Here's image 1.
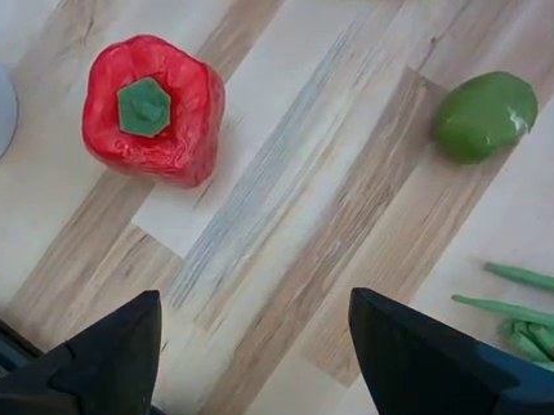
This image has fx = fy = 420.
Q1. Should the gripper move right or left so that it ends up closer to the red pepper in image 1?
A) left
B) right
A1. A) left

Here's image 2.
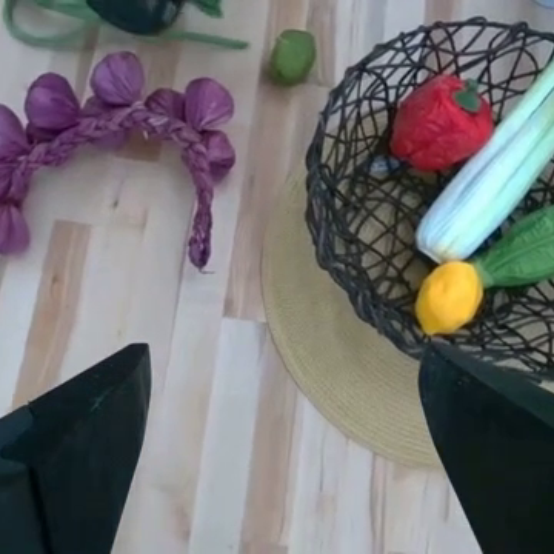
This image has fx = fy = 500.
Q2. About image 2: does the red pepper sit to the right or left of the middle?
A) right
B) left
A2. A) right

